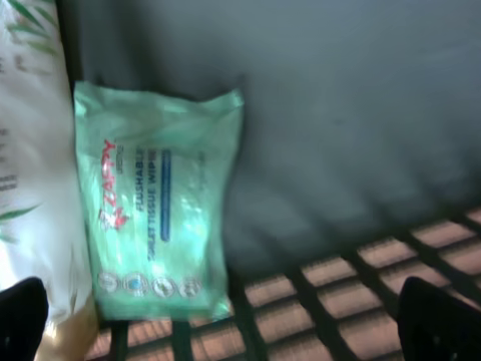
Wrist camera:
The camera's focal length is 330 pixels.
<question>Find the true width of the green packet seen at (157, 140).
a. 135 mm
b. 256 mm
c. 71 mm</question>
<answer>c</answer>
<question>length the green packet seen at (157, 140) please
a. 58 mm
b. 273 mm
c. 125 mm</question>
<answer>c</answer>
